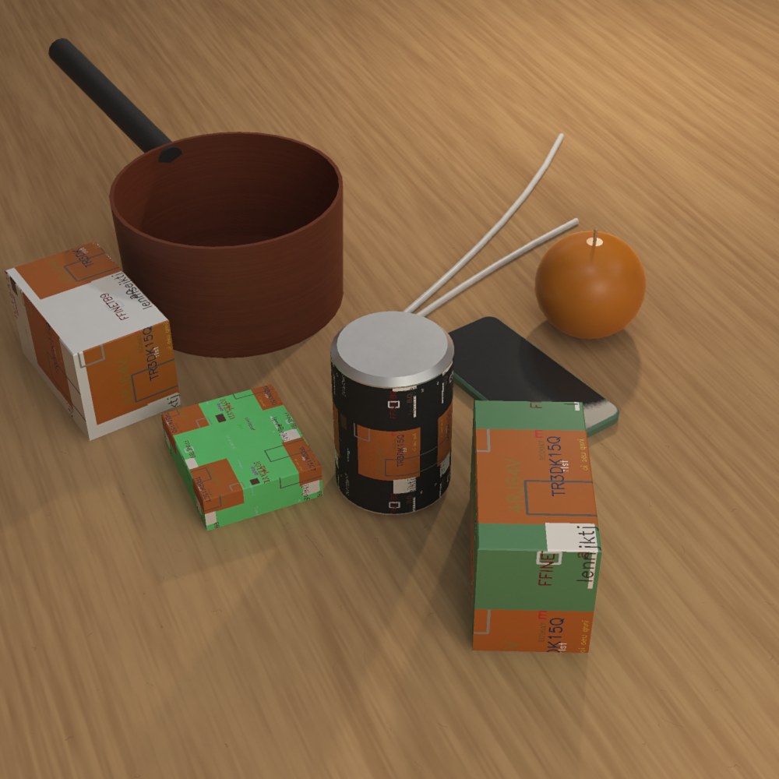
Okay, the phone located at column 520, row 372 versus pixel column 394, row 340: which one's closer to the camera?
Pixel column 394, row 340
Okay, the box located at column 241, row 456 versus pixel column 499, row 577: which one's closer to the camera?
Pixel column 499, row 577
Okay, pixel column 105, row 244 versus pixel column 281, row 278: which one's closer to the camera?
Pixel column 281, row 278
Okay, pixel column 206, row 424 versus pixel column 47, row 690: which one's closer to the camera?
Pixel column 47, row 690
